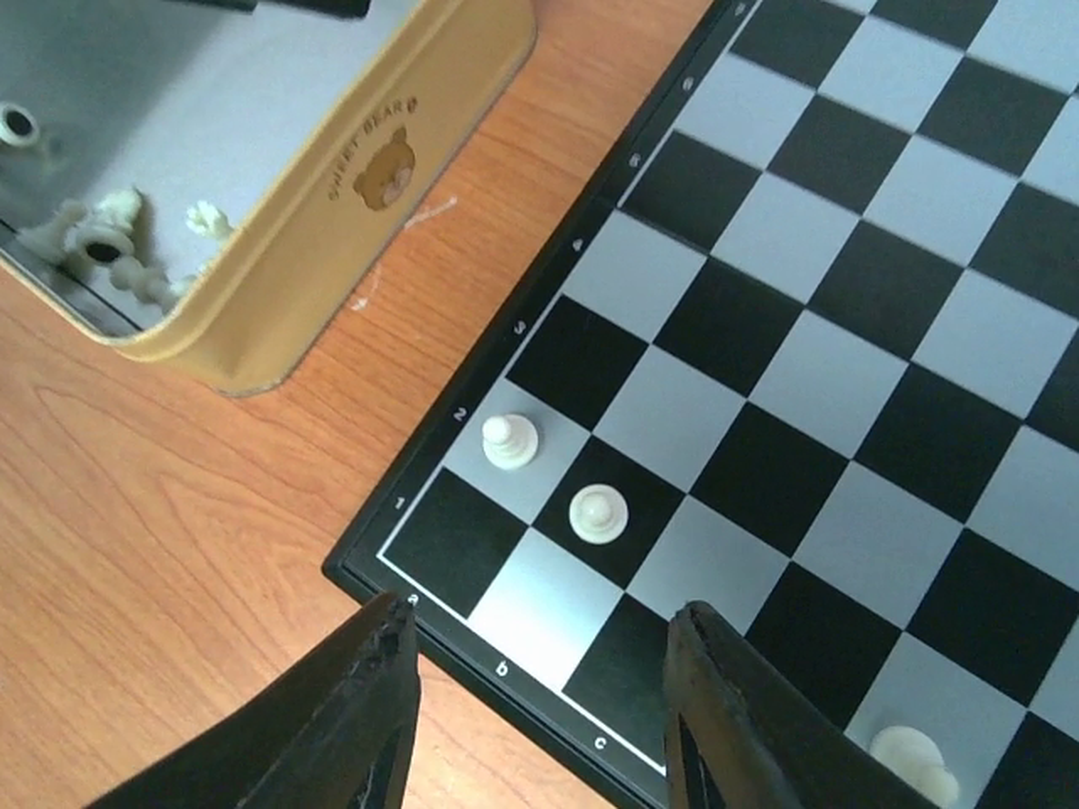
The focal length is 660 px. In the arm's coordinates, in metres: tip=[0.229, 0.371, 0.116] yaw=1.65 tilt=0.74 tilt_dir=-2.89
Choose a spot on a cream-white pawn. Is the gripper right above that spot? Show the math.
Cream-white pawn: at (597, 506)
Where the gripper would land: (601, 599)
Gap right in the image ≈ 0.000 m
Gap up in the image ≈ 0.025 m
Image right, in the arm's axes = (cos(yaw), sin(yaw)) = (cos(1.65), sin(1.65)) = (-0.079, 0.997)
Image up, in the arm's axes = (-sin(yaw), cos(yaw)) = (-0.997, -0.079)
Move = gap right · image right + gap up · image up = 0.000 · (-0.079, 0.997) + 0.025 · (-0.997, -0.079) = (-0.025, -0.002) m
Goal = tip + move = (0.229, 0.371) + (-0.025, -0.002) = (0.204, 0.369) m
Length of the move = √((-0.025)² + (-0.002)²) = 0.025 m
Lined up (within 0.02 m)? 0.025 ≥ 0.02, so no
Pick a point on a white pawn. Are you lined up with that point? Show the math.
White pawn: at (511, 437)
Where the gripper would land: (601, 599)
Gap right in the image ≈ -0.022 m
Gap up in the image ≈ 0.043 m
Image right, in the arm's axes = (cos(yaw), sin(yaw)) = (cos(1.65), sin(1.65)) = (-0.079, 0.997)
Image up, in the arm's axes = (-sin(yaw), cos(yaw)) = (-0.997, -0.079)
Move = gap right · image right + gap up · image up = -0.022 · (-0.079, 0.997) + 0.043 · (-0.997, -0.079) = (-0.041, -0.025) m
Goal = tip + move = (0.229, 0.371) + (-0.041, -0.025) = (0.188, 0.346) m
Length of the move = √((-0.041)² + (-0.025)²) = 0.048 m
Lined up (within 0.02 m)? 0.048 ≥ 0.02, so no
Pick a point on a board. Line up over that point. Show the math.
Board: at (793, 327)
Where the gripper would land: (601, 599)
Gap right in the image ≈ 0.057 m
Gap up in the image ≈ 0.075 m
Image right, in the arm's axes = (cos(yaw), sin(yaw)) = (cos(1.65), sin(1.65)) = (-0.079, 0.997)
Image up, in the arm's axes = (-sin(yaw), cos(yaw)) = (-0.997, -0.079)
Move = gap right · image right + gap up · image up = 0.057 · (-0.079, 0.997) + 0.075 · (-0.997, -0.079) = (-0.079, 0.051) m
Goal = tip + move = (0.229, 0.371) + (-0.079, 0.051) = (0.150, 0.422) m
Length of the move = √((-0.079)² + 0.051²) = 0.094 m
Already lined up (within 0.02 m)? 0.094 ≥ 0.02, so no
